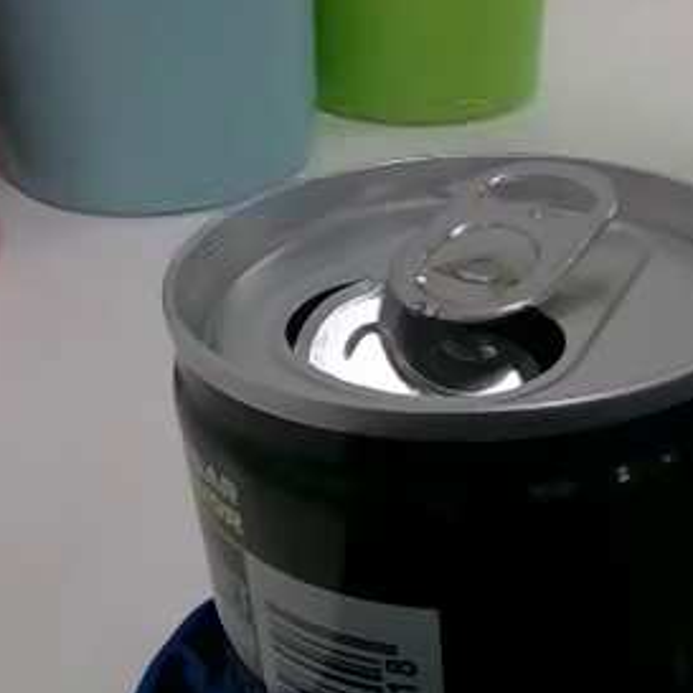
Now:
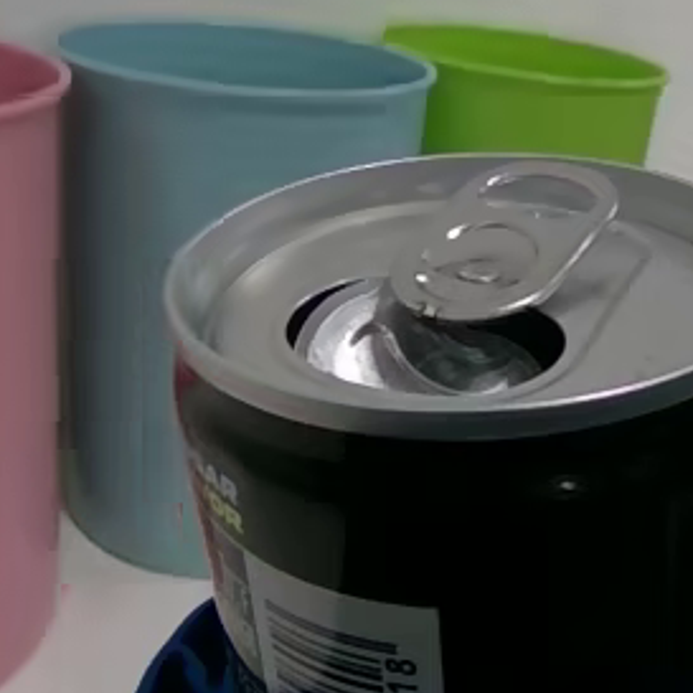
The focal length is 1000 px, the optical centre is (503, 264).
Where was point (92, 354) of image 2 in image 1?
out of view
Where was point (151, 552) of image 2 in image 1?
[89, 200]
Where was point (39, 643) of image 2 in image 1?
out of view
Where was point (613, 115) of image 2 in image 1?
out of view
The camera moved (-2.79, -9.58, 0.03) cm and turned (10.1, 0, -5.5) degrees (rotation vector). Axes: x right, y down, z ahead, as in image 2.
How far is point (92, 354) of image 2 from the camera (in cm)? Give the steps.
Match in image 1: out of view, so can't triangulate
Estimated depth ~ 41.7 cm
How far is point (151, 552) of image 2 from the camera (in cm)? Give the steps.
Match in image 1: (89, 200)
Lens distortion: small
Without the rotation = (89, 200) rotated by (-10.1, 0, 5.5) degrees = (88, 337)
Shift in y = 337 - 552 = -215 px
Pixels from centre = 337 - 264 = 73 px
Depth = (focal length * move down - pixels from centre * move ahead) / shift = (1000 * (-9.58) - 73 * 0.03) / (-215) = (-9580 - 2.19) / (-215) = -9582.19 / (-215) = 44.6 cm
